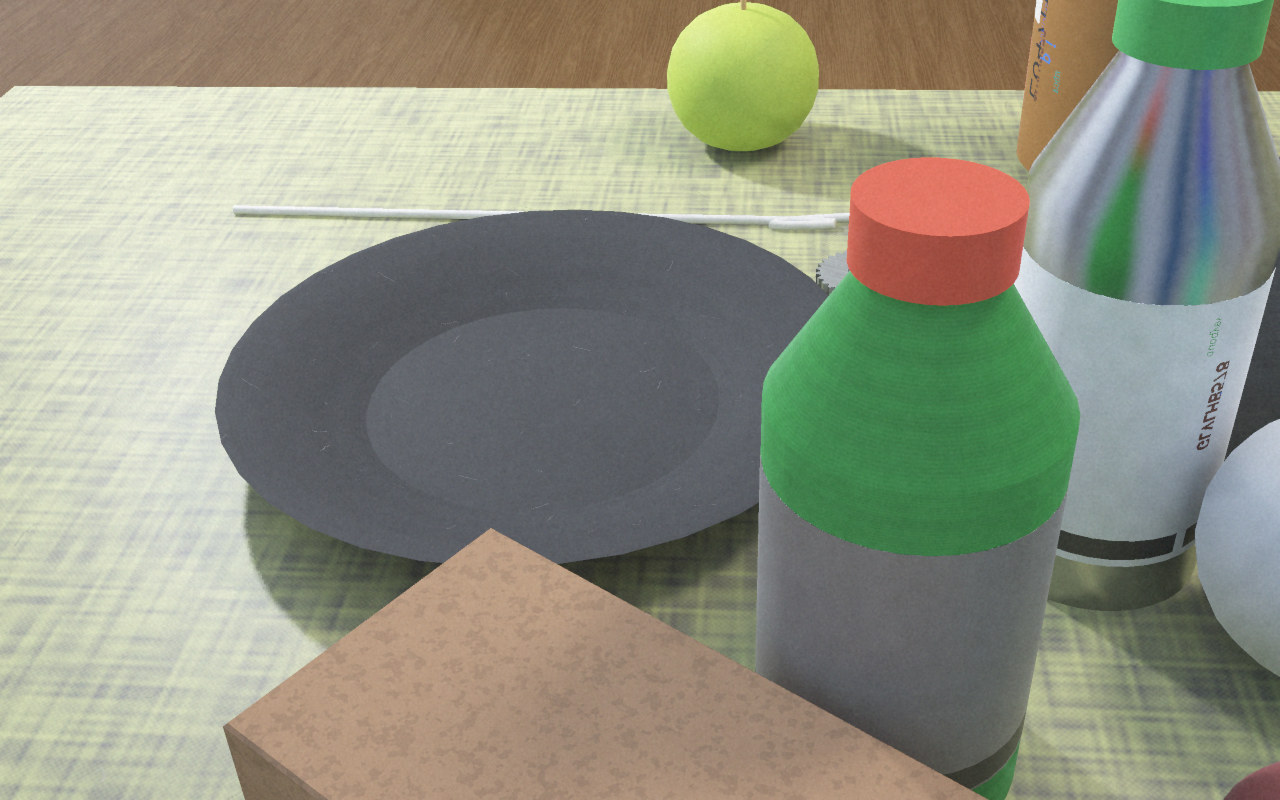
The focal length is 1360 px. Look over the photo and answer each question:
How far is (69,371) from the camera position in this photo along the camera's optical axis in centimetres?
45.1

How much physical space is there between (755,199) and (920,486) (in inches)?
12.60

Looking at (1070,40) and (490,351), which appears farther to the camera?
(1070,40)

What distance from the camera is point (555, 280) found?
1.551 feet

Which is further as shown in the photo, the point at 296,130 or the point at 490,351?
the point at 296,130

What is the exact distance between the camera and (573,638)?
0.276 metres

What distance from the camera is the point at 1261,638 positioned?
0.300 meters

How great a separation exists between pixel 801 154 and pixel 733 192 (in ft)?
0.149

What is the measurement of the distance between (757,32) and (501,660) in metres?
0.340

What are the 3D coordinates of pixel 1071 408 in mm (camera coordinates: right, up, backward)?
(78, -2, -246)

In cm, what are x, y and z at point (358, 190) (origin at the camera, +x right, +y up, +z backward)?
(-11.5, 8.6, -55.7)

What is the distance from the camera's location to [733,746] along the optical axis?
0.826ft

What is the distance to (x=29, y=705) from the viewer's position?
0.329 meters

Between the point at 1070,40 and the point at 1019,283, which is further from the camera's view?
the point at 1070,40

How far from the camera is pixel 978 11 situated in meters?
2.840

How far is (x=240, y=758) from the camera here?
26.3 cm

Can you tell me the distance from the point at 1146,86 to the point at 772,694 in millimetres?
147
